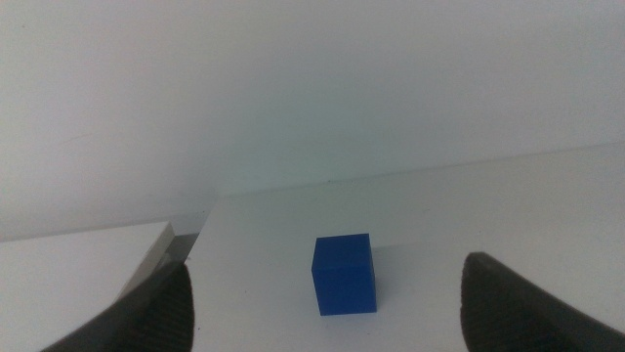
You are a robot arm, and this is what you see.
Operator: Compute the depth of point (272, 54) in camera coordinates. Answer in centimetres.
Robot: Roughly 57.2 centimetres.
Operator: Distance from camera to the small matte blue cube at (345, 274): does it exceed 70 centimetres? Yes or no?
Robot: no
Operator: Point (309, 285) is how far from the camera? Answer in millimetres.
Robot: 440 millimetres from the camera.
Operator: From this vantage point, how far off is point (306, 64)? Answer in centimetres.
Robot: 57.6 centimetres, roughly.
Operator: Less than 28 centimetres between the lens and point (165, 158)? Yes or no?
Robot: no
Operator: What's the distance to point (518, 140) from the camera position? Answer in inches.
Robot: About 24.0 inches.
